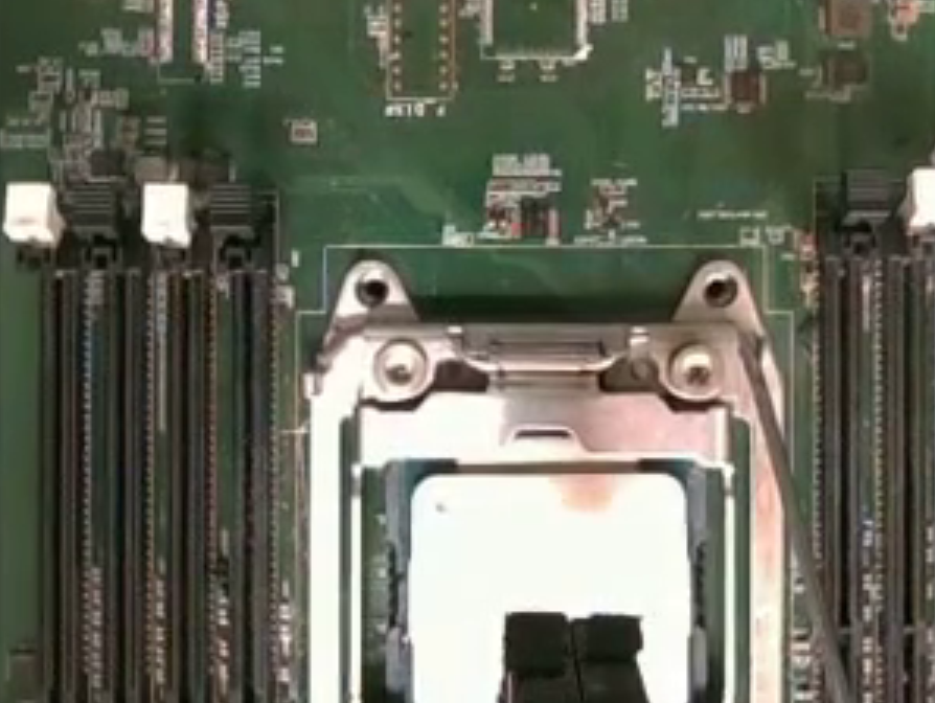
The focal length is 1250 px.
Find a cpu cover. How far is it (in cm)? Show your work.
Pixel: (544, 403)
Endpoints: (309, 520), (789, 520)
Apparent size = 789 − 309 = 480 px
Actual size ≈ 7.7 cm
Distance from the camera = focal length × actual size ÷ apparent size = 1250 × 7.7 ÷ 480 = 20.1 cm
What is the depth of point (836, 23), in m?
0.201
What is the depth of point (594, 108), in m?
0.202
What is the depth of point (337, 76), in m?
0.202
